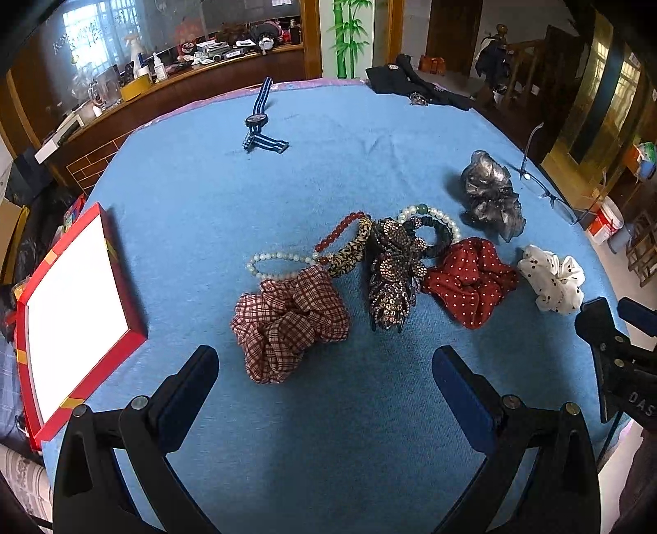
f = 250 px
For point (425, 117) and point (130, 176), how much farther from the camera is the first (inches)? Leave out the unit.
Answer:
2.3
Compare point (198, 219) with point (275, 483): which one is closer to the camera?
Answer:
point (275, 483)
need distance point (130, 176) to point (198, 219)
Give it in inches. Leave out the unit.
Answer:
10.0
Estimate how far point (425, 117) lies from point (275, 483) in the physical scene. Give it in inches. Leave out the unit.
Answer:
23.1
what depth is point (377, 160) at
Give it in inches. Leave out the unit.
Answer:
12.4
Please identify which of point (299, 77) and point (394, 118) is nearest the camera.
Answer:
point (394, 118)
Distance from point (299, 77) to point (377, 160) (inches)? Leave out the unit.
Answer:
22.1
